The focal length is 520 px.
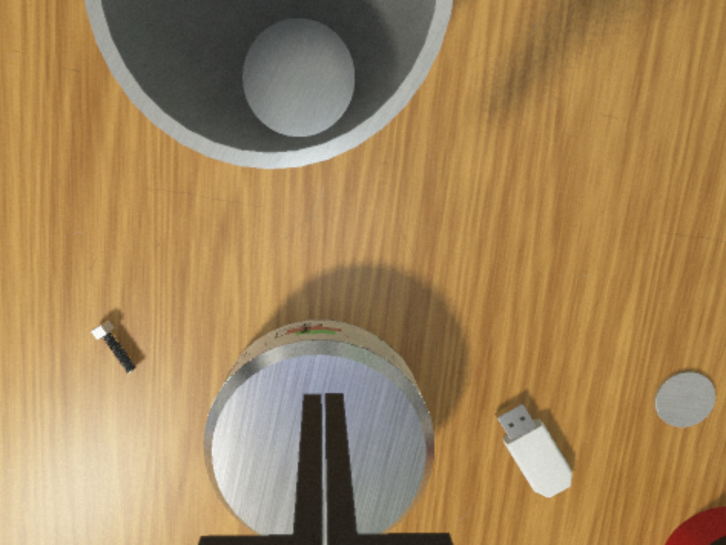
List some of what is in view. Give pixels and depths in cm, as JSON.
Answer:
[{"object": "bolt", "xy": [115, 346], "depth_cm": 20.3}, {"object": "can", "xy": [270, 426], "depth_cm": 18.1}, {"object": "cup", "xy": [269, 23], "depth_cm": 18.5}, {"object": "coin", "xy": [685, 398], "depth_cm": 22.6}, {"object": "plug", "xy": [534, 450], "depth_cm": 22.0}]

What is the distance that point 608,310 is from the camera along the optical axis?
0.219 meters

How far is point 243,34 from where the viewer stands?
6.90 inches

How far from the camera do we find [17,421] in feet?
0.692

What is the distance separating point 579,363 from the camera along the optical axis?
0.222 meters

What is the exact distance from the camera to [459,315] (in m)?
0.215

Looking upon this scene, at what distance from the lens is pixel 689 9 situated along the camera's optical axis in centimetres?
20.0

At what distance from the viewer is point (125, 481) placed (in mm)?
219

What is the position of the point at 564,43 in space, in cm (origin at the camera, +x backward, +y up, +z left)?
(-19.9, 8.4, -7.3)

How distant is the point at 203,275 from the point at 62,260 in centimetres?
5.7

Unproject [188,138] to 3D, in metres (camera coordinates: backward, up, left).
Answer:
(-0.097, 0.025, 0.034)

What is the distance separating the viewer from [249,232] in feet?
0.667
